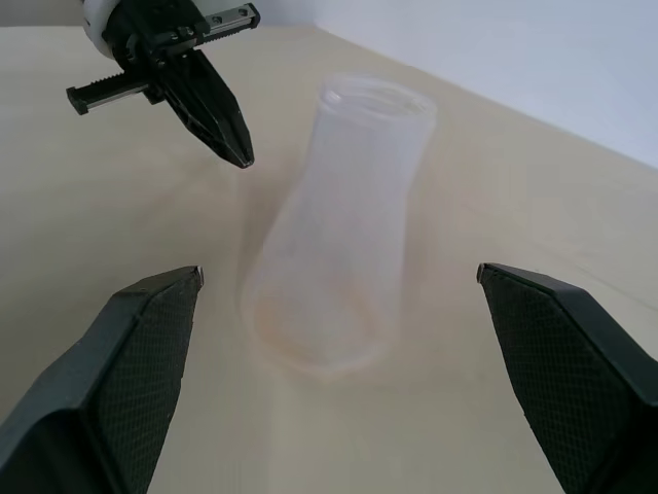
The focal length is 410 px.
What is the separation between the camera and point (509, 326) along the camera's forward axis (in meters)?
0.088

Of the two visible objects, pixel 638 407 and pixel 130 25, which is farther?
pixel 130 25

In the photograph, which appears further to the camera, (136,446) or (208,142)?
(208,142)

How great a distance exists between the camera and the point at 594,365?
0.202 ft

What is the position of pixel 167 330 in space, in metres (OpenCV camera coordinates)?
(-0.030, 0.016, 0.079)

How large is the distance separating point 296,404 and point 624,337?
15.2 centimetres

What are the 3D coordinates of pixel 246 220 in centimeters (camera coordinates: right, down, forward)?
(-5.2, -1.7, 27.3)

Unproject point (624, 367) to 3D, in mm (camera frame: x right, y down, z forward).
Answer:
(44, 18, 59)

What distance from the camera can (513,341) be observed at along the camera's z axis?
8.5 centimetres

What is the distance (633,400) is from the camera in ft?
0.181

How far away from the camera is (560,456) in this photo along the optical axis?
6.9 centimetres

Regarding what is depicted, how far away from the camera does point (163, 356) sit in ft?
0.254

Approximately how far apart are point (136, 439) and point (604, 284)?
33.2cm

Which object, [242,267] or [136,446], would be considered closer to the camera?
[136,446]

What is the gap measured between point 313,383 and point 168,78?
0.179m

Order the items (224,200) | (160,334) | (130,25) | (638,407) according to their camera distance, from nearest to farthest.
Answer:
(638,407), (160,334), (130,25), (224,200)

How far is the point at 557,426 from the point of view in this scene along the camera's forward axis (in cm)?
7.0

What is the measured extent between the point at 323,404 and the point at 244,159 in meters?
0.140

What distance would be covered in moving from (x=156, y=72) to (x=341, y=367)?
0.186 meters

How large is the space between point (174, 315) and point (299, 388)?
0.127m

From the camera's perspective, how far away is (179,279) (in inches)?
3.48

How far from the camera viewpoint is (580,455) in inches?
2.53

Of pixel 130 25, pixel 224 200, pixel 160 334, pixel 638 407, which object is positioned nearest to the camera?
pixel 638 407
